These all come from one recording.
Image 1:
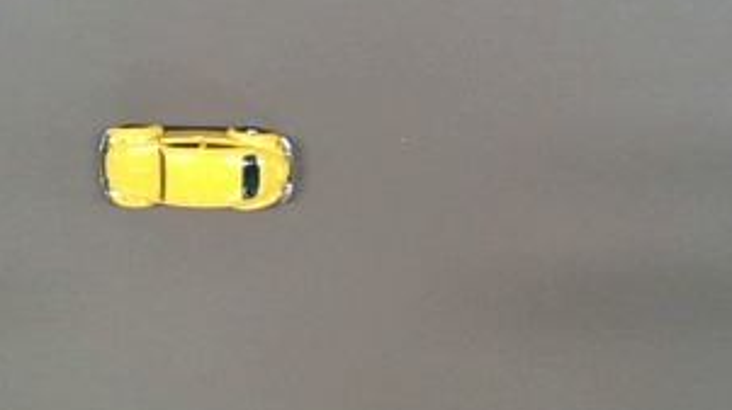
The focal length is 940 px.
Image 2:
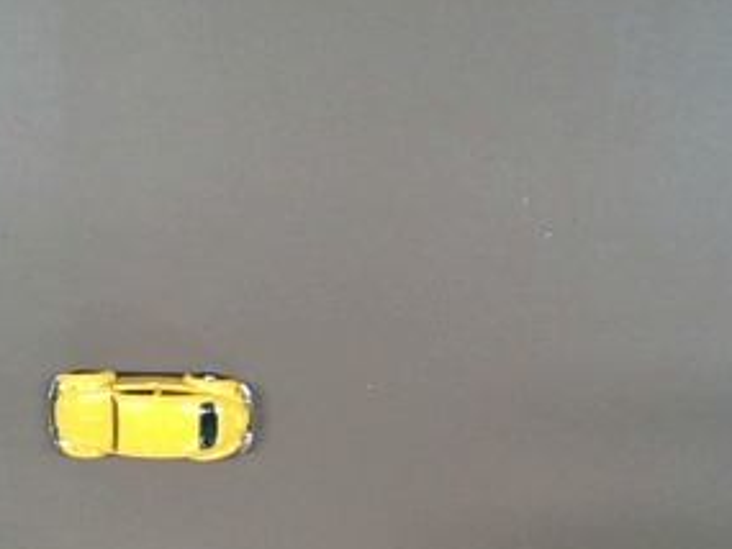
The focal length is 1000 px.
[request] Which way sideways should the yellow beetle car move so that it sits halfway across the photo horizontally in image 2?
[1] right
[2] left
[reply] 1
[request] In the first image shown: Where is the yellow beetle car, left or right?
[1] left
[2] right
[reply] 1
